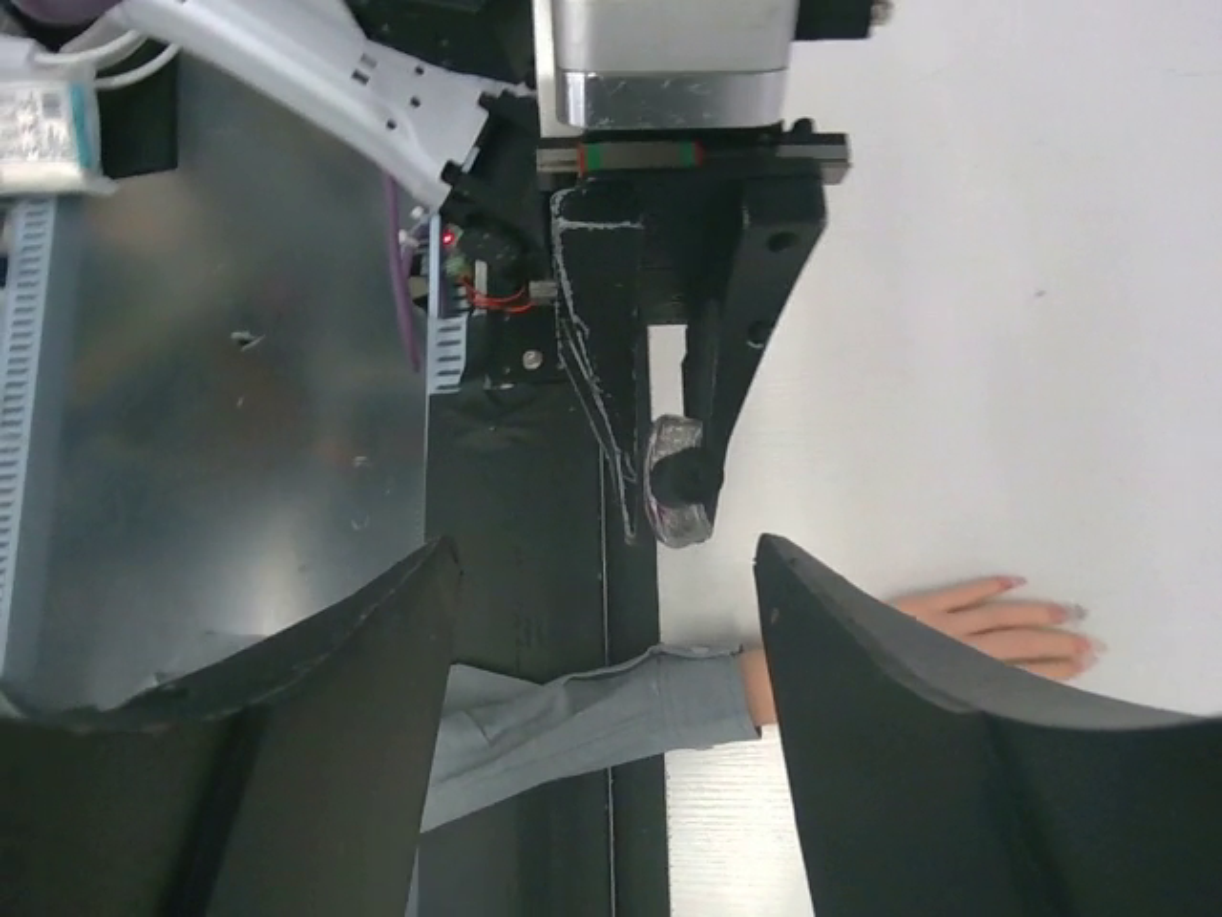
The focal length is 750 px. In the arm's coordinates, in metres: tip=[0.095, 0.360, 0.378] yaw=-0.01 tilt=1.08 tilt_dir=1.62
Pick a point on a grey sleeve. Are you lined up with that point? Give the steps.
Grey sleeve: at (676, 698)
Going straight down, the gripper lands at: (676, 595)
Error right in the image ≈ 0.001 m
Error up in the image ≈ -0.061 m
Image right, in the arm's axes = (cos(yaw), sin(yaw)) = (cos(-0.01), sin(-0.01)) = (1.000, -0.010)
Image up, in the arm's axes = (-sin(yaw), cos(yaw)) = (0.010, 1.000)
Move = error right × image right + error up × image up = 0.001 × (1.000, -0.010) + (-0.061) × (0.010, 1.000) = (0.000, -0.061) m
New position = tip + move = (0.095, 0.360) + (0.000, -0.061) = (0.095, 0.299) m
Distance to move = √(0.000² + (-0.061)²) = 0.061 m
Lined up (within 0.02 m)? 0.061 ≥ 0.02, so no
